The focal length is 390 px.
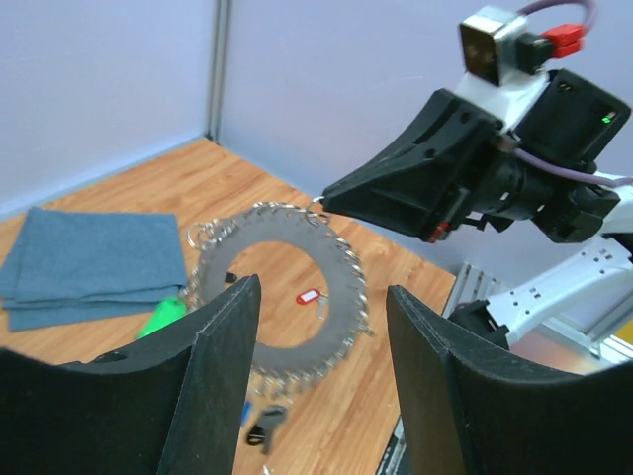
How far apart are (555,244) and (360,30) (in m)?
0.57

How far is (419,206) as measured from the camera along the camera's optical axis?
0.28 m

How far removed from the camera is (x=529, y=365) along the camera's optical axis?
70mm

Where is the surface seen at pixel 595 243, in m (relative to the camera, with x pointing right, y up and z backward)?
(0.370, -0.004, -0.517)

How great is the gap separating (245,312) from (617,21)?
73.0cm

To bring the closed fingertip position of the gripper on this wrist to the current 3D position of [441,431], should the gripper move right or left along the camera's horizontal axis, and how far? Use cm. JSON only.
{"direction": "right", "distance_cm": 2.4}

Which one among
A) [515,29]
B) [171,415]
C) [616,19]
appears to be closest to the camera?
[171,415]

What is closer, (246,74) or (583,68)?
(583,68)

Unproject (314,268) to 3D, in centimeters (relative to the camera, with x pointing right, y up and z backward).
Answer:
(-1.7, -5.3, -74.5)

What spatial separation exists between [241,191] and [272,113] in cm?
21.5

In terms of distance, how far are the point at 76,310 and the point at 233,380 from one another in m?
0.55

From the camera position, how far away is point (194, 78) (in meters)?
0.90

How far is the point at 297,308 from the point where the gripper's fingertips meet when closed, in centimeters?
52.4

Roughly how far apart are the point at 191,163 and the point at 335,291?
733mm

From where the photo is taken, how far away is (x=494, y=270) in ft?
2.83

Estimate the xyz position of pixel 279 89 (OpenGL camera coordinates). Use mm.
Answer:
(-100, 350, -889)

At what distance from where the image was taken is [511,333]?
51.9cm

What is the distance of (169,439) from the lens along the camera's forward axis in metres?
0.07

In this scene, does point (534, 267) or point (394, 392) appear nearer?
point (394, 392)

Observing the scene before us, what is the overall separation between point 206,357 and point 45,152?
0.77 meters

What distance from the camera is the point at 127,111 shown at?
777mm

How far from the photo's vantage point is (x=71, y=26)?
607 millimetres

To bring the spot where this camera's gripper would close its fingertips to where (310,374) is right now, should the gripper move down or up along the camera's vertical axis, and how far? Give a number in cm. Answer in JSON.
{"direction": "down", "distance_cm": 7.0}

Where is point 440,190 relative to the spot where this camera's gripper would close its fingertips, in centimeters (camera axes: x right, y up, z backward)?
(8.5, 5.5, -12.8)

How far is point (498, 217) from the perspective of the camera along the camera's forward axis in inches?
13.78

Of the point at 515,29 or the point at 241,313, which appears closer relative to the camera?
the point at 241,313

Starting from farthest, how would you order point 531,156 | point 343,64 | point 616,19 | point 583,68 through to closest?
point 343,64
point 583,68
point 616,19
point 531,156
